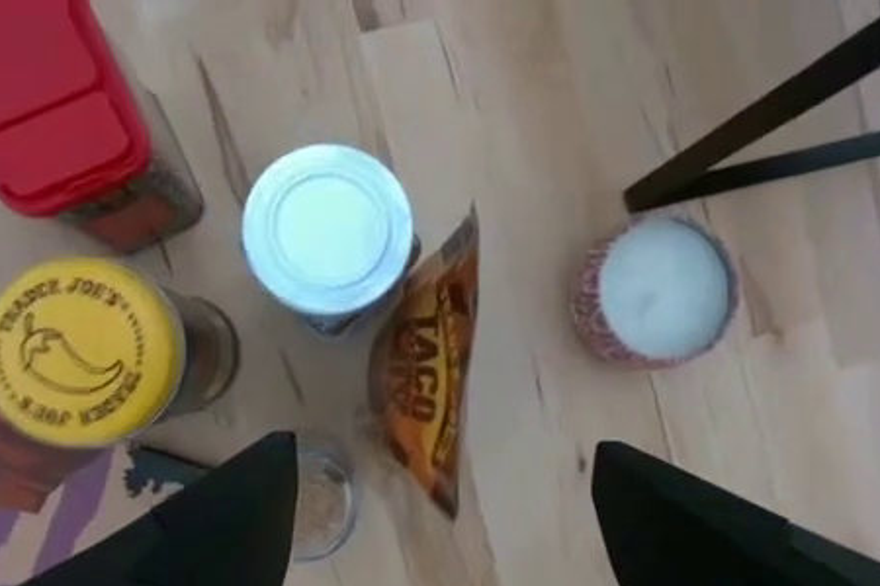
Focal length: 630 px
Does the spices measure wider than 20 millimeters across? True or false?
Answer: true
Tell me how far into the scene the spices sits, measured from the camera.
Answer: The camera is 164 millimeters from the spices.
